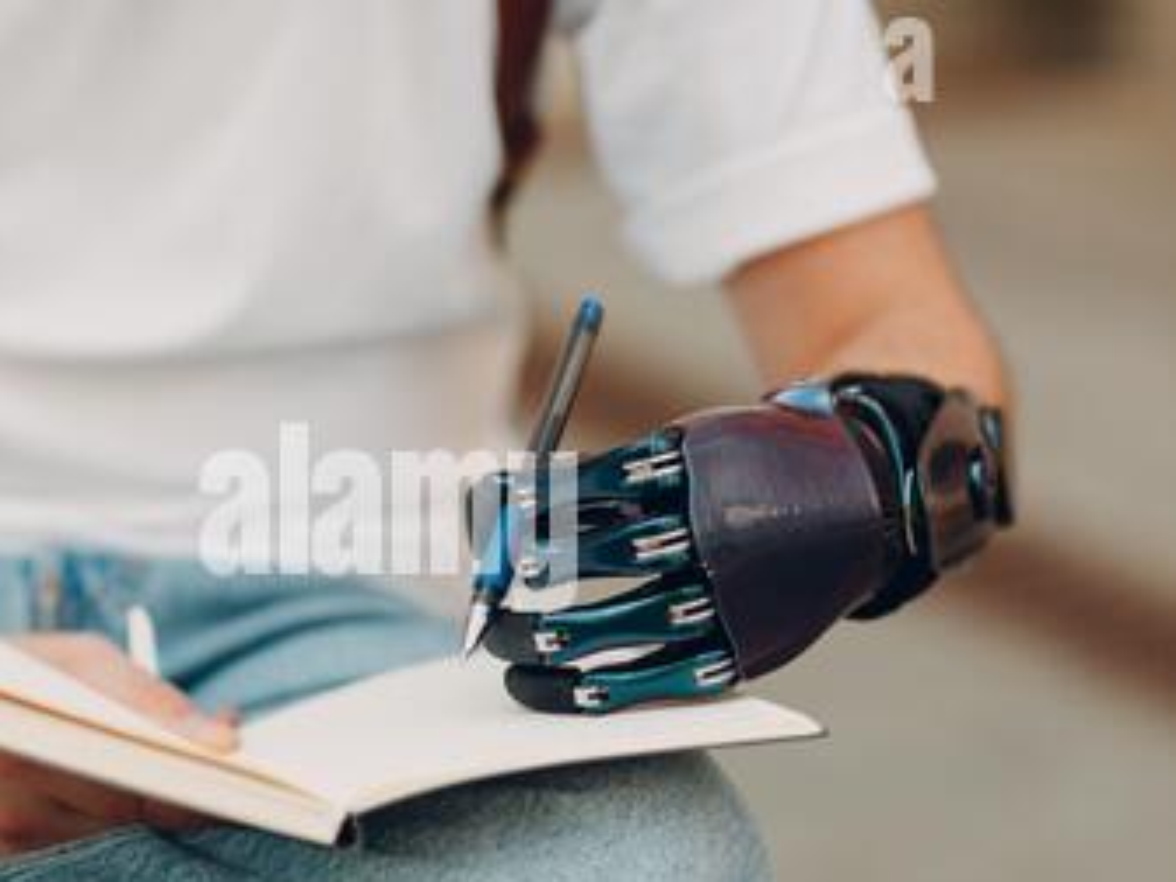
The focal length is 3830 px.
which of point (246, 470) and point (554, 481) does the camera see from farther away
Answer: point (246, 470)
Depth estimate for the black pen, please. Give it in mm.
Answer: 1026
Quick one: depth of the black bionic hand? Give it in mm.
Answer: 1032
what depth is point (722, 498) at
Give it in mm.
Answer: 1032
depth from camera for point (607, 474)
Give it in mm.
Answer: 1036
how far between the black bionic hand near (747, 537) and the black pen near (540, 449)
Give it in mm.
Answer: 61
